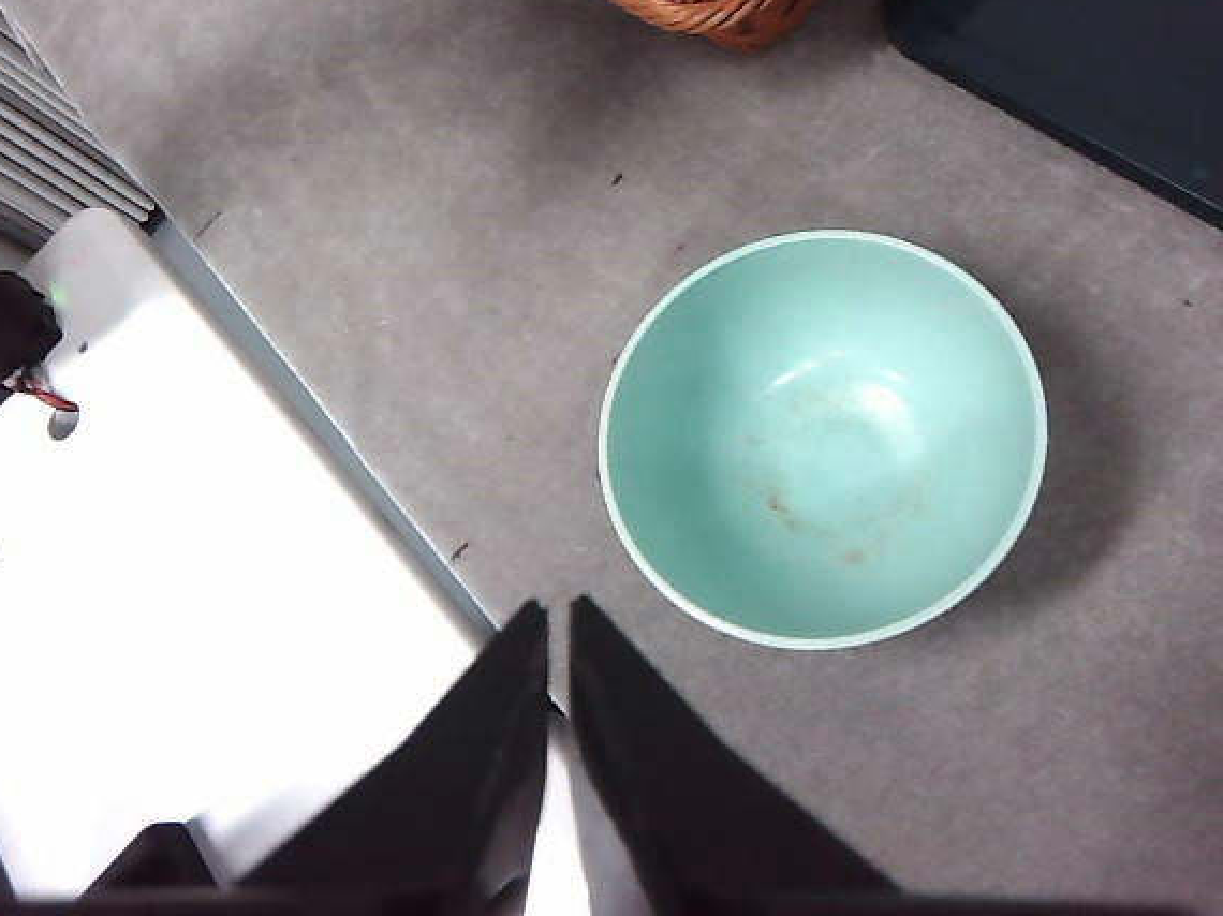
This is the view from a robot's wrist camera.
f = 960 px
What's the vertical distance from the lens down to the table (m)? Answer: It's 0.315m up.
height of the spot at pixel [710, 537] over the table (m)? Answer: Its height is 0.017m.
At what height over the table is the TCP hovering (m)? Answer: I'd estimate 0.199m.
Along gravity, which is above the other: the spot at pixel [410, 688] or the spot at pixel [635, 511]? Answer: The spot at pixel [635, 511] is higher.
